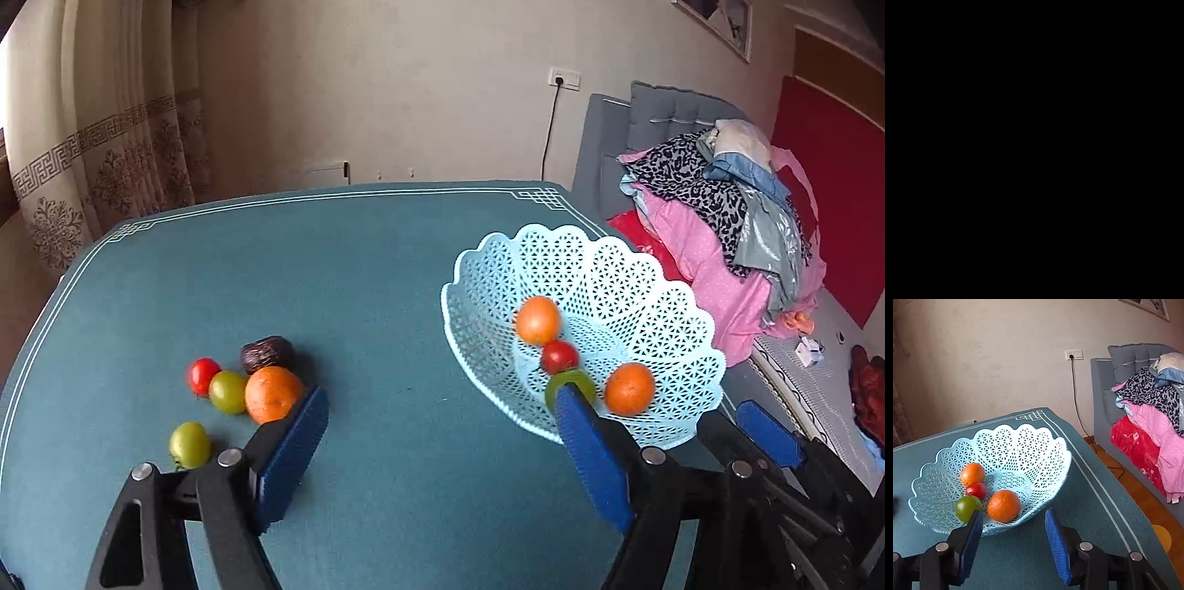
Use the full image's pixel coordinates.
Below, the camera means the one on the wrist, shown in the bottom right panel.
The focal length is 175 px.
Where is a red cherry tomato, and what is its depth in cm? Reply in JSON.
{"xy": [976, 490], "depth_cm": 23.1}
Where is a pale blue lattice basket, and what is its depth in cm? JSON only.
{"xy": [1015, 440], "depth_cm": 29.8}
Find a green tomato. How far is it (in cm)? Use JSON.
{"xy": [967, 507], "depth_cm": 19.8}
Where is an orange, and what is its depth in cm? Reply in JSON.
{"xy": [1004, 506], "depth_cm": 18.5}
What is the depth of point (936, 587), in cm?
5.0
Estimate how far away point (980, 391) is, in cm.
132.4
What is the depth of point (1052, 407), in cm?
149.7
